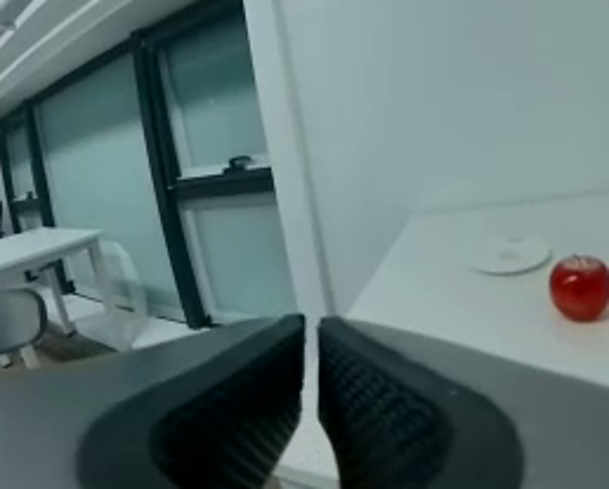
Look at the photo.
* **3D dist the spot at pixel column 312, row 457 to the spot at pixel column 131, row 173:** 82.5 inches
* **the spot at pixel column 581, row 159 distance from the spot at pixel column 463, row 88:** 14.5 inches
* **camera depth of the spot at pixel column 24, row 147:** 108.7 inches
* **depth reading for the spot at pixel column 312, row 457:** 14.2 inches
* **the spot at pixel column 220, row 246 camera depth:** 74.6 inches
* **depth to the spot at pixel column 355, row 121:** 40.1 inches
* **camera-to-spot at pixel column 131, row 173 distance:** 80.6 inches
